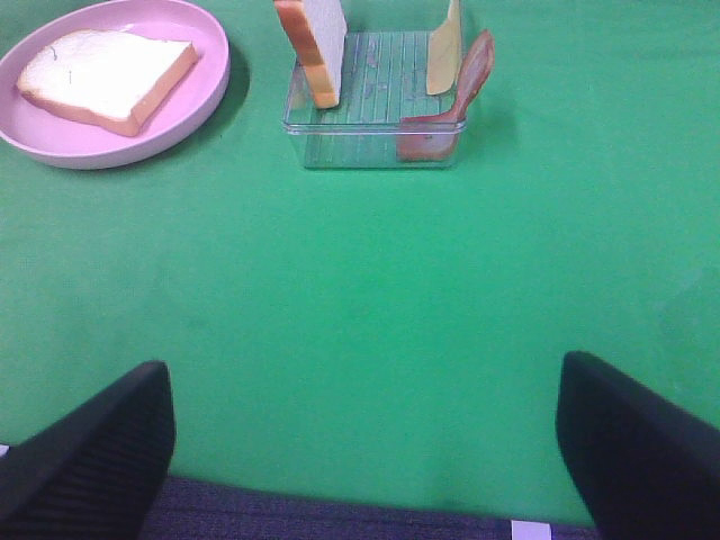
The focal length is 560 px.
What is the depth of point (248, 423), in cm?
33.1
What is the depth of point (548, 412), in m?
0.32
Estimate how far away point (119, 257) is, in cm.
40.6
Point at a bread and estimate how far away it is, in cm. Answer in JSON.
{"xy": [101, 78], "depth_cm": 47.5}
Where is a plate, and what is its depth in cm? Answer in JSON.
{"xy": [56, 141], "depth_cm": 46.7}
